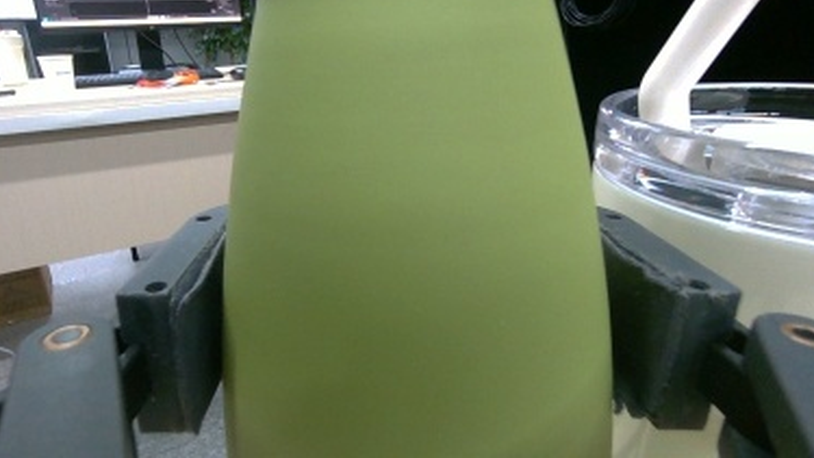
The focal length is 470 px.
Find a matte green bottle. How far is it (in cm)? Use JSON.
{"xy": [420, 315], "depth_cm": 6.2}
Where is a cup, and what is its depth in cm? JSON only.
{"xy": [3, 42], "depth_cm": 137.1}
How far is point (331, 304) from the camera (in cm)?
6.3
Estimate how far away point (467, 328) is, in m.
0.062
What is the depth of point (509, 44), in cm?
6.2
